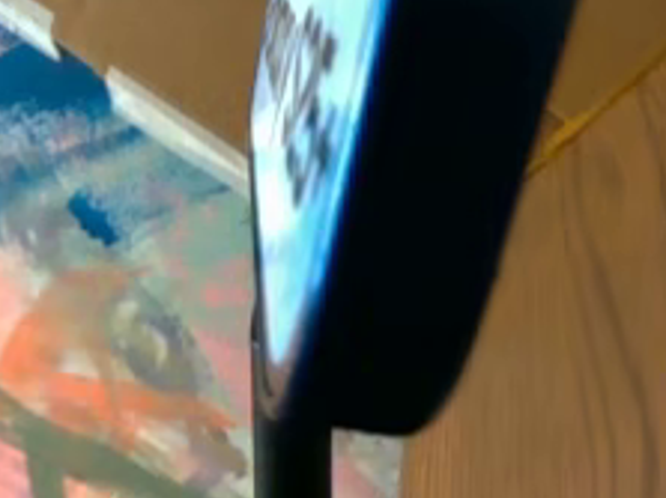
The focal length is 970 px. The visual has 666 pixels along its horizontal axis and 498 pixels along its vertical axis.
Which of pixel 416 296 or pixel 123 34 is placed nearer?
pixel 416 296

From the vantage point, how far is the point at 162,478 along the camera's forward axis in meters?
1.131

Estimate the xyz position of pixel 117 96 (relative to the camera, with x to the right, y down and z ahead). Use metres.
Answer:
(-0.194, -0.137, 0.860)

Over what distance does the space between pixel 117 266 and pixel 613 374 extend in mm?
556

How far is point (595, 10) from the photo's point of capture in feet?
2.428

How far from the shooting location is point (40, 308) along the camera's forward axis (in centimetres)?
101.3

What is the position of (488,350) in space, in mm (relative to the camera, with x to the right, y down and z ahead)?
(111, 73, 711)

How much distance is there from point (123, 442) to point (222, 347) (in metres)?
0.201

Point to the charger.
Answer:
[285,463]

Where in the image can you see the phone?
(434, 34)

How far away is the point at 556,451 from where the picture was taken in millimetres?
568

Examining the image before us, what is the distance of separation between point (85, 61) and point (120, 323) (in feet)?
0.984

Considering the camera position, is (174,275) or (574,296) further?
(174,275)

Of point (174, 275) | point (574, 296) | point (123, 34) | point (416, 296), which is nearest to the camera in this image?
point (416, 296)

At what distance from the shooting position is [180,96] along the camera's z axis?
0.842 meters

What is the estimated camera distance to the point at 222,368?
1.025m

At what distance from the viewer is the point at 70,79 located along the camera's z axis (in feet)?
2.825

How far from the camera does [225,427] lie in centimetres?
107.2

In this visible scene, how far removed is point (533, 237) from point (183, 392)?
46.5 cm
